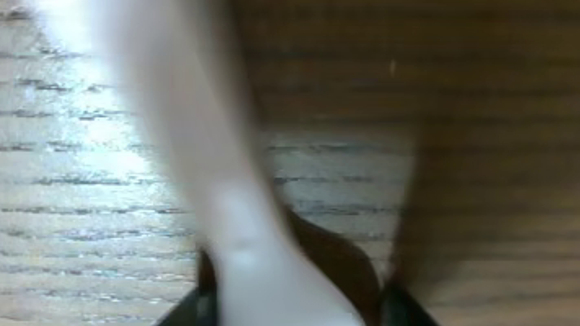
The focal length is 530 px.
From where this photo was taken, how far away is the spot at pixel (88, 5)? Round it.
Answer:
0.07 meters or so.
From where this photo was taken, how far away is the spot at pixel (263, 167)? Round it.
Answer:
0.08 meters or so.
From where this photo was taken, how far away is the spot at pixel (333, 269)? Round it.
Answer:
0.09 meters or so.
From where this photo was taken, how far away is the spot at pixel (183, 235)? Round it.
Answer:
0.09 meters or so.
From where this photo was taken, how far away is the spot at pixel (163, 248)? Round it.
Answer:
0.09 meters or so.
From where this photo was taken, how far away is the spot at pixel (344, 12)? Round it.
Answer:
0.07 meters or so.
